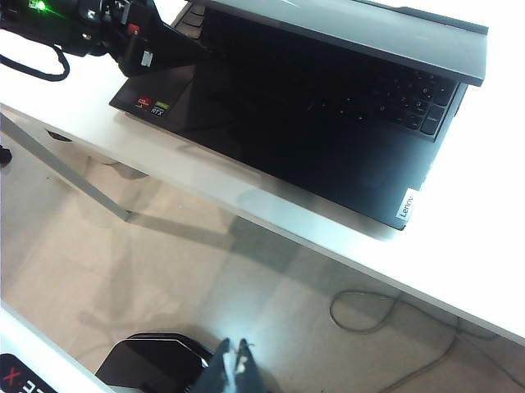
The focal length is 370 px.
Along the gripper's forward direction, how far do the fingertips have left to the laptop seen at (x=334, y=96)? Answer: 33.9 cm.
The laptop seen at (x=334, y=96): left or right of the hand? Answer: Right.
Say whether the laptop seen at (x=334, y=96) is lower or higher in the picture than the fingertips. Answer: Higher.
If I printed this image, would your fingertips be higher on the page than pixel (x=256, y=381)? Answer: Yes.
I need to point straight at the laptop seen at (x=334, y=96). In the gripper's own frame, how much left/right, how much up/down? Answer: 7.4 cm right, then 3.7 cm down.
